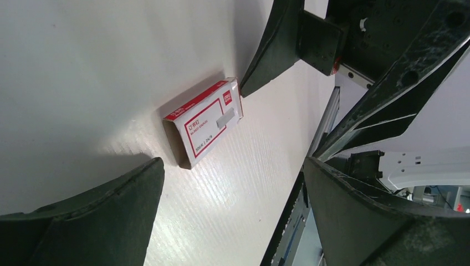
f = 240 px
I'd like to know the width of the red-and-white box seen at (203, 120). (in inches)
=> 1.5
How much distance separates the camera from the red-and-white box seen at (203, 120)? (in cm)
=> 16.8
